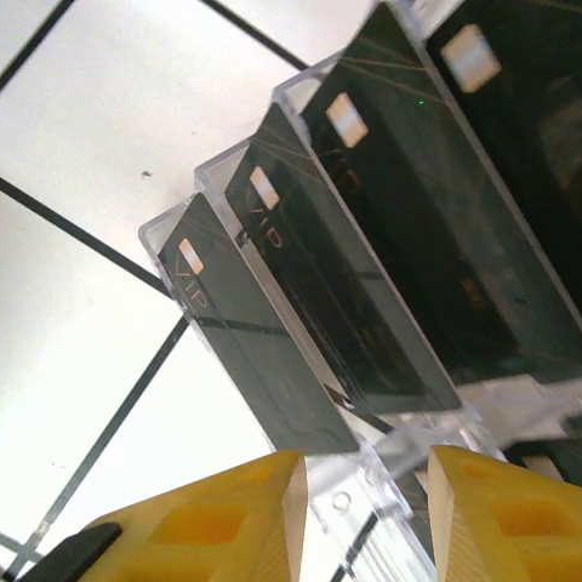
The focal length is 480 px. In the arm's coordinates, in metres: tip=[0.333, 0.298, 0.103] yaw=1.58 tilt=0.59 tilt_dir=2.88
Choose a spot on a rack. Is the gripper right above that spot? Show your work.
Rack: at (514, 391)
Where the gripper would land: (339, 433)
Gap right in the image ≈ 0.039 m
Gap up in the image ≈ 0.013 m
Image right, in the arm's axes = (cos(yaw), sin(yaw)) = (cos(1.58), sin(1.58)) = (-0.009, 1.000)
Image up, in the arm's axes = (-sin(yaw), cos(yaw)) = (-1.000, -0.009)
Move = gap right * image right + gap up * image up = 0.039 * (-0.009, 1.000) + 0.013 * (-1.000, -0.009) = (-0.013, 0.039) m
New position = tip + move = (0.333, 0.298) + (-0.013, 0.039) = (0.320, 0.337) m
Distance to move = sqrt((-0.013)^2 + 0.039^2) = 0.041 m
Lined up (within 0.02 m)? 0.041 >= 0.02, so no
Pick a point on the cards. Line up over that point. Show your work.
Cards: at (369, 243)
Where the gripper would land: (339, 433)
Gap right in the image ≈ 0.006 m
Gap up in the image ≈ 0.051 m
Image right, in the arm's axes = (cos(yaw), sin(yaw)) = (cos(1.58), sin(1.58)) = (-0.009, 1.000)
Image up, in the arm's axes = (-sin(yaw), cos(yaw)) = (-1.000, -0.009)
Move = gap right * image right + gap up * image up = 0.006 * (-0.009, 1.000) + 0.051 * (-1.000, -0.009) = (-0.051, 0.006) m
New position = tip + move = (0.333, 0.298) + (-0.051, 0.006) = (0.282, 0.304) m
Distance to move = sqrt((-0.051)^2 + 0.006^2) = 0.051 m
Lined up before moving (within 0.02 m)? 0.051 >= 0.02, so no
